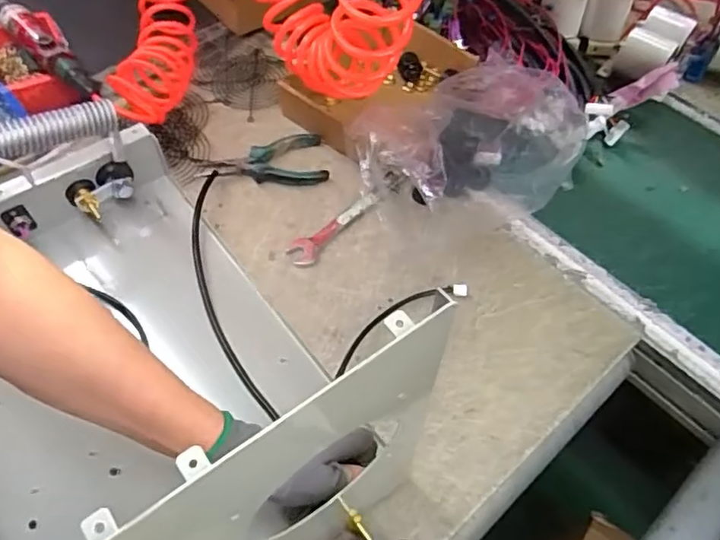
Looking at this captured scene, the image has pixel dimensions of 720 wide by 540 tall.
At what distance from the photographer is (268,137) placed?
0.780 metres

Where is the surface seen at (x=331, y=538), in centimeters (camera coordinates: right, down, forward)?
(-2.4, 22.6, 50.8)

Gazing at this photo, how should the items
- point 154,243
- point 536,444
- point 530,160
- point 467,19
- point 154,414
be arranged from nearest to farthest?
point 154,414 → point 536,444 → point 154,243 → point 530,160 → point 467,19

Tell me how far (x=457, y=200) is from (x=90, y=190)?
41.1 cm

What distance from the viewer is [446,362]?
1.983 ft

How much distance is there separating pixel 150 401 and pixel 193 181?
377 mm

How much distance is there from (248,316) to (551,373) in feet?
1.013

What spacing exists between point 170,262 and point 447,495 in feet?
1.297

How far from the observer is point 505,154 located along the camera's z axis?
29.78 inches

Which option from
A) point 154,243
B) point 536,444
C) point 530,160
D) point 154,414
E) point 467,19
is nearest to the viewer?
point 154,414

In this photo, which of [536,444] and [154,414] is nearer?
[154,414]

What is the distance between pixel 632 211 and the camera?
2.387ft

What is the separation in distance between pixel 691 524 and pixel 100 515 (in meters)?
0.514

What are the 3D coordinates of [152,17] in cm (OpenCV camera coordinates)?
(-28.7, -35.0, 83.3)

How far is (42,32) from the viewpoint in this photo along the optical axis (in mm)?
748

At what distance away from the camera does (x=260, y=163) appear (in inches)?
28.66

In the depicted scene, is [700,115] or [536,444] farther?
[700,115]

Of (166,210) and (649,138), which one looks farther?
(649,138)

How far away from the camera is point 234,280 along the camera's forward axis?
629mm

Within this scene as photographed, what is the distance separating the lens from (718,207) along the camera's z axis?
730mm

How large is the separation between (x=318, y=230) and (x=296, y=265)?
0.054m

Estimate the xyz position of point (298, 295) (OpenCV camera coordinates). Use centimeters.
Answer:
(-6.7, 2.8, 65.3)

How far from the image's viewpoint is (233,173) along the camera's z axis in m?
0.733
